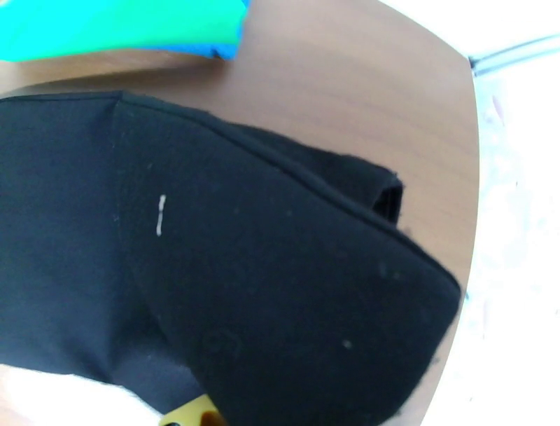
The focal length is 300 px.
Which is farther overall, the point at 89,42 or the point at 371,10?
the point at 371,10

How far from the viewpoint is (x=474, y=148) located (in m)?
0.309

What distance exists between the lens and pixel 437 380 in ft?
1.051

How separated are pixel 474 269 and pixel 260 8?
446 mm

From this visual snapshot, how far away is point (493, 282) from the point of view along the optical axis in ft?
1.072

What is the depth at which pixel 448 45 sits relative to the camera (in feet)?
0.962

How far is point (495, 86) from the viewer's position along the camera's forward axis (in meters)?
0.317

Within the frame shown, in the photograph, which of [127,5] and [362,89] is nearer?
[127,5]

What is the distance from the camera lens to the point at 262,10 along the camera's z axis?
22.1 centimetres

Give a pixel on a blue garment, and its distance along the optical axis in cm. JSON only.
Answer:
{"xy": [227, 49], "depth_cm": 18.9}

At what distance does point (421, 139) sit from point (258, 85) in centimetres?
18.4

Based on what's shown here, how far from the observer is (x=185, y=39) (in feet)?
0.554

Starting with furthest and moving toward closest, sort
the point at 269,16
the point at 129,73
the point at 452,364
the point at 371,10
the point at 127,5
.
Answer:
the point at 452,364 → the point at 371,10 → the point at 269,16 → the point at 129,73 → the point at 127,5

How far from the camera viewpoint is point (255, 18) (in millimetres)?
220

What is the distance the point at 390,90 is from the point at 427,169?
0.095 meters

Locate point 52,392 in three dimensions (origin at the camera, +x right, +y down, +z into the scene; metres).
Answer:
(-0.217, 0.156, 0.189)

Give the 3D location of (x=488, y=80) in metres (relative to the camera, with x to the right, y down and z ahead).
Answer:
(0.366, -0.258, 0.330)

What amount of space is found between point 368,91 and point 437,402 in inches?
18.62
